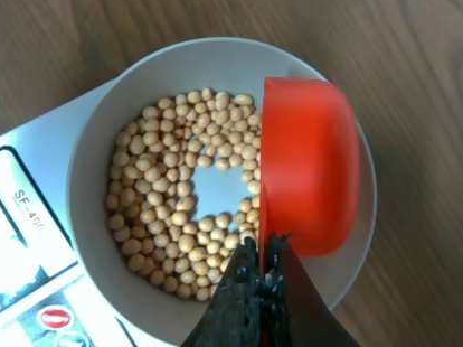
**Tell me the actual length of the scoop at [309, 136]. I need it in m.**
0.055 m

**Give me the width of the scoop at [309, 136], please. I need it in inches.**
1.1 in

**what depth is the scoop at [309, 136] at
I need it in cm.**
10.4 cm

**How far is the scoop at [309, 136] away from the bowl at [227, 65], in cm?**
7.3 cm

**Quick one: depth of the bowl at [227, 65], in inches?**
6.4 in

